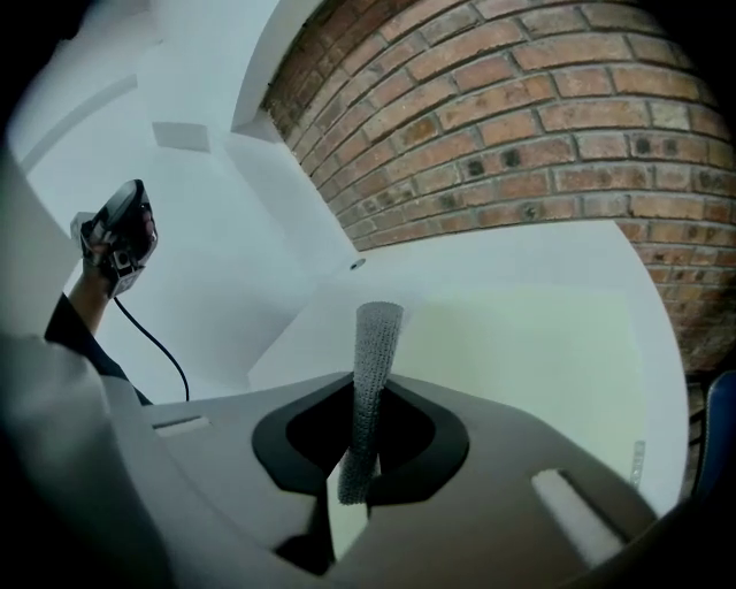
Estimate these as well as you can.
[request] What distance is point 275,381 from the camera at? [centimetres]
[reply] 36.7 centimetres
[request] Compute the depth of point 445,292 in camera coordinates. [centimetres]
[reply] 30.7 centimetres
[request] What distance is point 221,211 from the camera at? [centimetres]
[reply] 43.1 centimetres
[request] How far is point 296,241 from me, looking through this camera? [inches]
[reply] 23.2 inches
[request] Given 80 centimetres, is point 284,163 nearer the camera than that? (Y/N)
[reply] Y
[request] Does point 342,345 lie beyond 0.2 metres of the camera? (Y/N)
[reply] Y
